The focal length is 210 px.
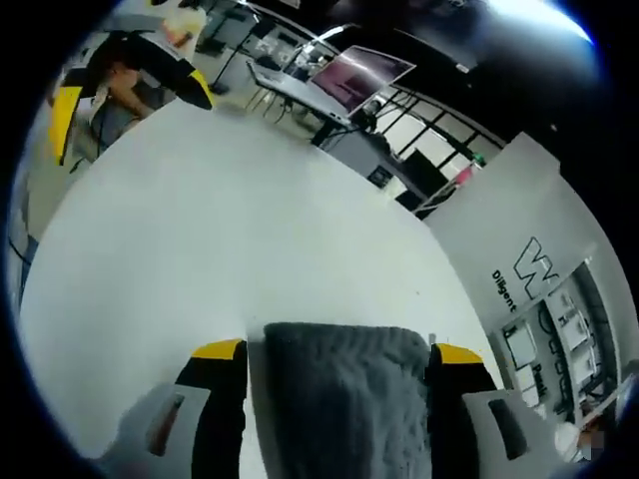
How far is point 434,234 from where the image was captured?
8.474 feet

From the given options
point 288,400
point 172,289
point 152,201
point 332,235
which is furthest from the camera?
point 332,235

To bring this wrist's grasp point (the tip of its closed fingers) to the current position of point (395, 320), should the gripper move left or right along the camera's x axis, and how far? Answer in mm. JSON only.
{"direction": "right", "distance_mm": 92}

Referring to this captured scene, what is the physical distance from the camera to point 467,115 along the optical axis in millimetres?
2879

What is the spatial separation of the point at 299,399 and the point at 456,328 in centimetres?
53.6

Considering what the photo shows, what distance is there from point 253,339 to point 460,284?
0.929m

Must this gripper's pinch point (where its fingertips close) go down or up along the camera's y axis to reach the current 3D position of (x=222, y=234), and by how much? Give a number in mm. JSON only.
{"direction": "up", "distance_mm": 71}

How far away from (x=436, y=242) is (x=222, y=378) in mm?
1085

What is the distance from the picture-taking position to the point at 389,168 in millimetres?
2110

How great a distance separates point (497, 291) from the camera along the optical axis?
1858mm

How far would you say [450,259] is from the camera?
94.48 inches

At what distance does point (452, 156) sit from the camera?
3.187 meters

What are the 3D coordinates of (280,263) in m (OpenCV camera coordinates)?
(-0.056, 0.017, 0.231)

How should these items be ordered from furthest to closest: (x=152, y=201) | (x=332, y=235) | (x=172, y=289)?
(x=332, y=235) → (x=152, y=201) → (x=172, y=289)

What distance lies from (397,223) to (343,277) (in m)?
0.442

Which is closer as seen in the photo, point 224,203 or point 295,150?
point 224,203

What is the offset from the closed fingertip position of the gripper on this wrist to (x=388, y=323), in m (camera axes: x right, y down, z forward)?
(0.076, 0.057, 0.166)

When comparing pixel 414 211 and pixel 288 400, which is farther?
pixel 414 211

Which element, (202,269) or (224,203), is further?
(224,203)

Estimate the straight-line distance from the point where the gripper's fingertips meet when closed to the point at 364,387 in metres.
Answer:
0.060

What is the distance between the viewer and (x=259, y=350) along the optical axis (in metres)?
0.154

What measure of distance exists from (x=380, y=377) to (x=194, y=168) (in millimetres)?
322

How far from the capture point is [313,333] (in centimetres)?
14.9

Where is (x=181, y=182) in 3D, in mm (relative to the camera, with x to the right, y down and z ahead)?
(-177, -79, 196)

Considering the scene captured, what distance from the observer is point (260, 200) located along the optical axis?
278mm

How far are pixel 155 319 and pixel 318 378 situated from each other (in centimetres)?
12.6

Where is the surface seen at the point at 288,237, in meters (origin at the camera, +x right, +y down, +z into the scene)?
(-0.055, -0.015, 0.269)
